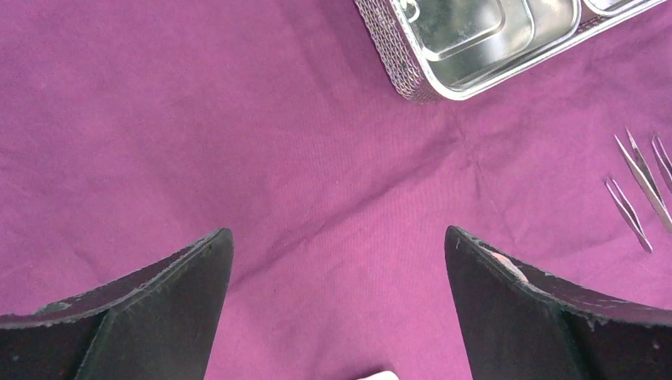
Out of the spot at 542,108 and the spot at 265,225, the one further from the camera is the spot at 542,108.
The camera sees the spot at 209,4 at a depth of 28.0 centimetres.
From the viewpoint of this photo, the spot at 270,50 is 29.1 centimetres away.
